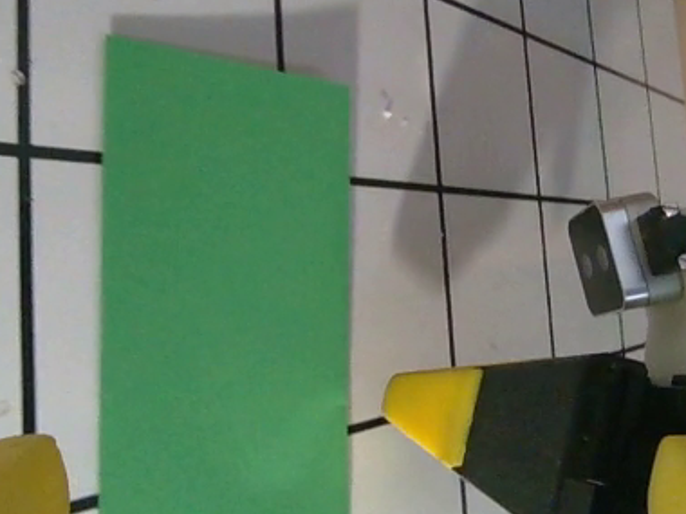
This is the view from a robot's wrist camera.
- range to point [468, 354]: 35 centimetres
- point [580, 446] / point [463, 101] distance: 19 centimetres
- point [544, 73] distance from viewpoint: 44 centimetres
- point [463, 101] distance from lens: 37 centimetres
- relative depth point [340, 91] wrt point [161, 329]: 7 centimetres
- depth at point [580, 446]: 24 centimetres
